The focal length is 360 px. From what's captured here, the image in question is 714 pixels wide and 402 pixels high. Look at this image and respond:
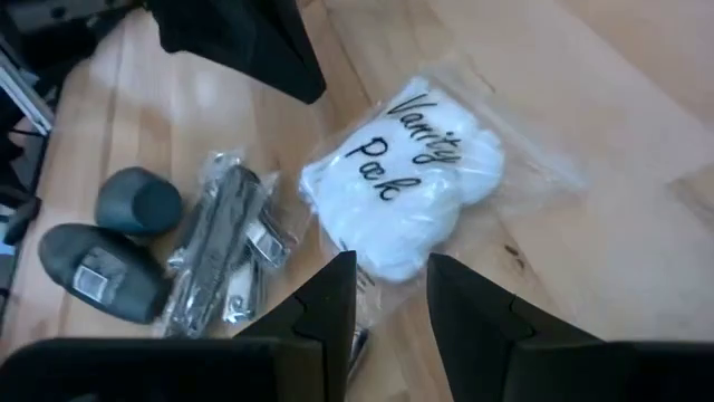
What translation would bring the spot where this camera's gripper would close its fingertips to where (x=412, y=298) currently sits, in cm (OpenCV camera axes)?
(1.2, 2.1, 4.0)

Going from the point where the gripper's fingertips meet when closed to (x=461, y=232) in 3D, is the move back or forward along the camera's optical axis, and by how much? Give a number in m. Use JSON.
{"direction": "forward", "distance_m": 0.039}

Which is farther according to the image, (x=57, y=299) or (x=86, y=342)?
(x=57, y=299)

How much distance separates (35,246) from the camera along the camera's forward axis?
36.6 centimetres

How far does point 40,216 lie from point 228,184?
0.332m

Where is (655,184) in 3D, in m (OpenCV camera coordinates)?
(0.100, -0.006, 0.120)

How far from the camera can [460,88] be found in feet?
0.572

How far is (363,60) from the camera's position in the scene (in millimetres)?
217

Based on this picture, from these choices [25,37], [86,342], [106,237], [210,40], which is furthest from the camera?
[106,237]

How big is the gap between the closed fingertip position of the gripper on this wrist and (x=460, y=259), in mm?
47

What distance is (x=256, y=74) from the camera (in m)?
0.180

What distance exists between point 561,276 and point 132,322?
0.751ft

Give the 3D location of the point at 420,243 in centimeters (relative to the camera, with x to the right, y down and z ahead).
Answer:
(2.4, 1.6, 13.9)

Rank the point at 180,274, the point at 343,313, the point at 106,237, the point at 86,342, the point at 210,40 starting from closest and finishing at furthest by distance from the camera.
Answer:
the point at 86,342, the point at 343,313, the point at 210,40, the point at 180,274, the point at 106,237

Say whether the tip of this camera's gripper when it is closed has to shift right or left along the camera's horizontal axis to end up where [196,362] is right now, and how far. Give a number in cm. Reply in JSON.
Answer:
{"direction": "left", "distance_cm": 2.6}

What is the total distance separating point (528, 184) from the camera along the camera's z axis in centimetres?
14.1

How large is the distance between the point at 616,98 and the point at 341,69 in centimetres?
14.5

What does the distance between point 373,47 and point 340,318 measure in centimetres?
18.6

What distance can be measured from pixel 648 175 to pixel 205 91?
302mm

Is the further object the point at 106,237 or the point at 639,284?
the point at 106,237

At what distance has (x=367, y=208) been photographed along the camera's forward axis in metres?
0.150

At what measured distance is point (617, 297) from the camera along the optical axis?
115 millimetres

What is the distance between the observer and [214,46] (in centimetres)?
17.9

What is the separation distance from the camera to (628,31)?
143 mm

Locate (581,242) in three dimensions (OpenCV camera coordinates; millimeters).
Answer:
(78, 14, 125)

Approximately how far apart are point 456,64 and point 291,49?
0.267 ft

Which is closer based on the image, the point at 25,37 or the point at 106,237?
the point at 25,37
